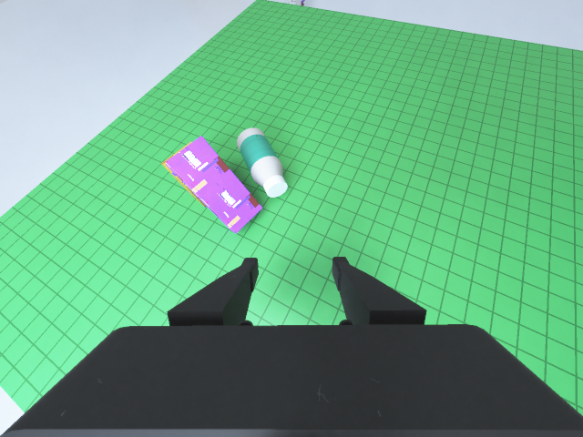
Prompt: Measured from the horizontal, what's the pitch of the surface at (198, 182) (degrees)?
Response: approx. 46°

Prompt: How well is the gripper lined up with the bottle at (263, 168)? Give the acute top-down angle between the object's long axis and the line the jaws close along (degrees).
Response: approx. 65°

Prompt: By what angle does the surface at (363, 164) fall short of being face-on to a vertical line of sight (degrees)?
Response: approx. 0°

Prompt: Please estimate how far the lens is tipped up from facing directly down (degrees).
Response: approx. 26°

